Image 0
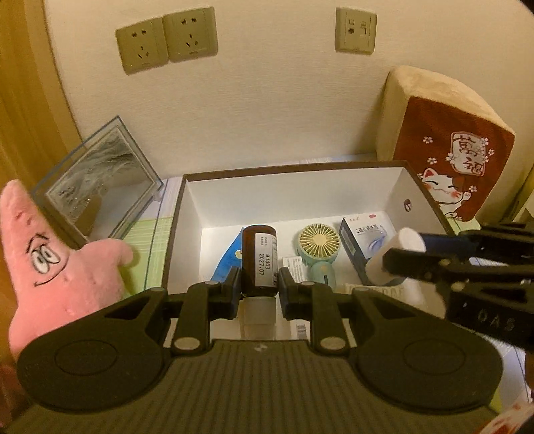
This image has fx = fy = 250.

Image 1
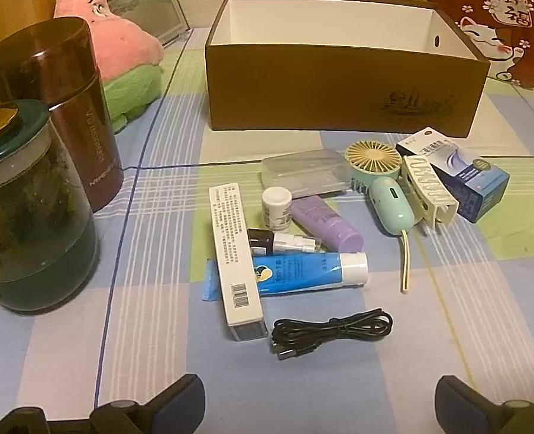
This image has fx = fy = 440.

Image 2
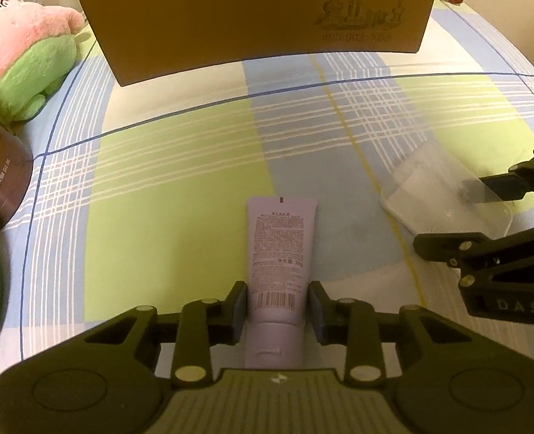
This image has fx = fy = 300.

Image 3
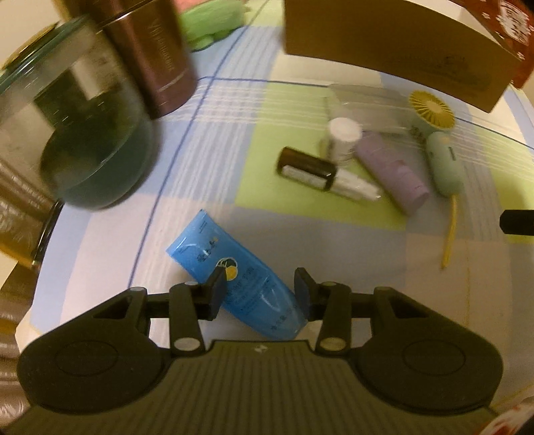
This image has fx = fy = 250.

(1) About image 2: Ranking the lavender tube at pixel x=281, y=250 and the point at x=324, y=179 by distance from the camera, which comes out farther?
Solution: The point at x=324, y=179, I'd say.
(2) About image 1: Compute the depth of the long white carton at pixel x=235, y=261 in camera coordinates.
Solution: Approximately 33.2 cm.
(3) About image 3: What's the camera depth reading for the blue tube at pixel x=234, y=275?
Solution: It's about 14.8 cm away.
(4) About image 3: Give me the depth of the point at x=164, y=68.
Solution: Depth: 21.5 cm.
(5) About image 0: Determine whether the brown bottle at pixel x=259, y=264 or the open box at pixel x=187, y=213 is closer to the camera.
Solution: The brown bottle is closer to the camera.
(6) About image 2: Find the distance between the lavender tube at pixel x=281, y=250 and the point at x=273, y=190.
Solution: Looks like 6.1 cm.
